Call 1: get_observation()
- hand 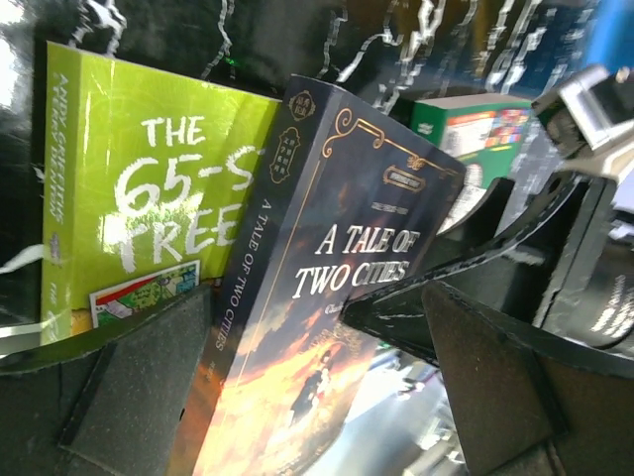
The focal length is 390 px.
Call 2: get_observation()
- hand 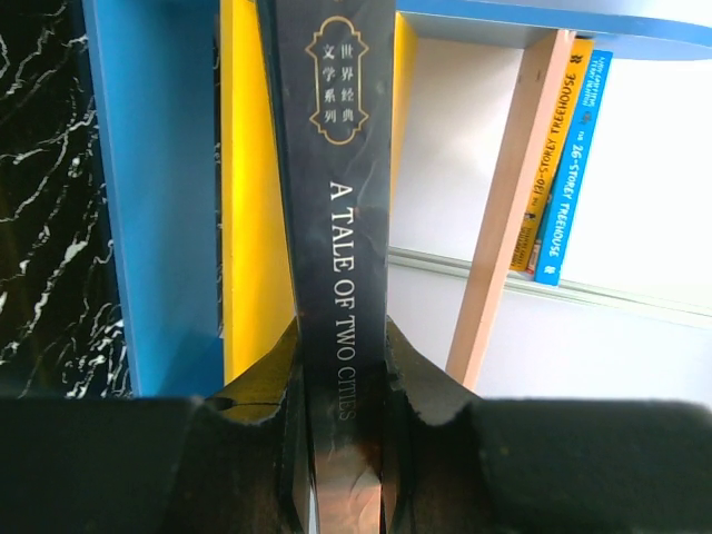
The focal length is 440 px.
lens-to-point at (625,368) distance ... 30.8 in
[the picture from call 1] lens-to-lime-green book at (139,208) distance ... 4.3 in
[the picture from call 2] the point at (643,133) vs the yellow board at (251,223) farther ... the point at (643,133)
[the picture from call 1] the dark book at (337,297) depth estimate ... 6.9 in
